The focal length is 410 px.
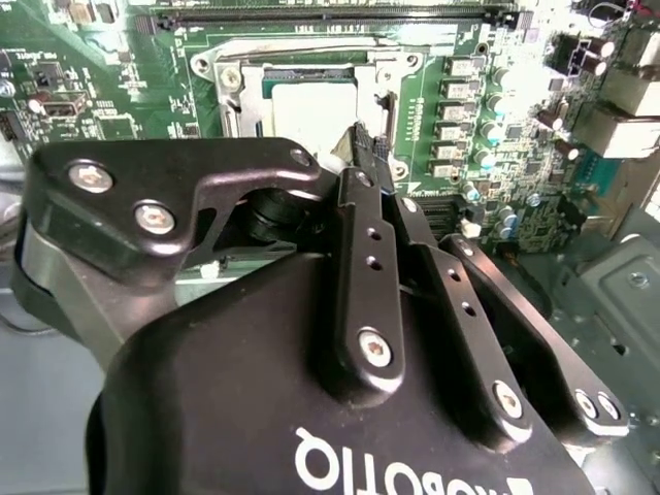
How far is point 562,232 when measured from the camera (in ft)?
0.819

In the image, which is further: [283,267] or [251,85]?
[251,85]

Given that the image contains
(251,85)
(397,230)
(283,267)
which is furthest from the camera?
(251,85)

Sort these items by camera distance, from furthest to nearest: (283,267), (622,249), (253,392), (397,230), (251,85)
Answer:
(622,249)
(251,85)
(397,230)
(283,267)
(253,392)

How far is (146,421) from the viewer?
52mm

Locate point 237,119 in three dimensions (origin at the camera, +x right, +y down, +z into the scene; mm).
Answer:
(-42, -59, 190)

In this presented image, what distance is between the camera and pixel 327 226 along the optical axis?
116 mm

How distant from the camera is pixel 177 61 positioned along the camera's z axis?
17.7cm

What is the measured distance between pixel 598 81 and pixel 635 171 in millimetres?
49

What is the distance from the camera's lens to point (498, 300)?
114 millimetres

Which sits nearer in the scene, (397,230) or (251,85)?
(397,230)

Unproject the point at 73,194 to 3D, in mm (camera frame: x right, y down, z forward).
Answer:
(-43, -9, 68)

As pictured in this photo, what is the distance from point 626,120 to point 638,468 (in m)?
0.148

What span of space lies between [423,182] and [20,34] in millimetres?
195

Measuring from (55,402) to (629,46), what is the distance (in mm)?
308

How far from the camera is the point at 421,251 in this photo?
0.110 meters

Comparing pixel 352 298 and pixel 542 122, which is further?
pixel 542 122

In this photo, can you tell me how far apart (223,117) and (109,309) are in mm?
139

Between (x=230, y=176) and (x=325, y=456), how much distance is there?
0.064m

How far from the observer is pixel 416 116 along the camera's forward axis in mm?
201

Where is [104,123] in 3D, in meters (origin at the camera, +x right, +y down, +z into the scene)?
(-0.105, -0.058, 0.191)

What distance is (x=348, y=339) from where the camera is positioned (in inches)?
2.67

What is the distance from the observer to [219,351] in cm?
6.4
